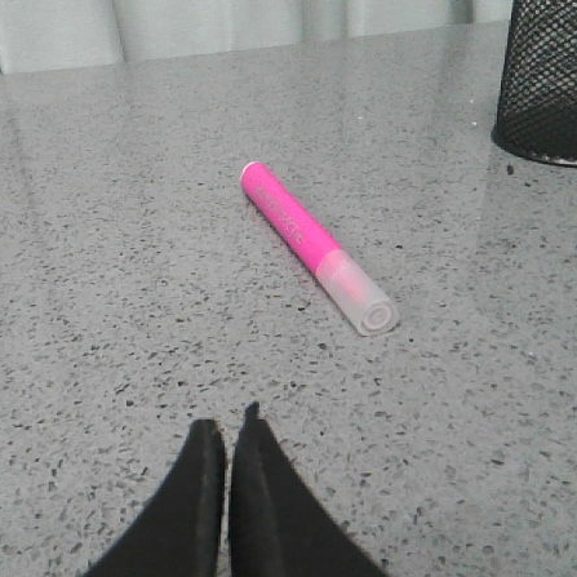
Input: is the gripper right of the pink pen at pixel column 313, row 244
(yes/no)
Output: no
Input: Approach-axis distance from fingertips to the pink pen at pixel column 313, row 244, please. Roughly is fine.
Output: 14 cm
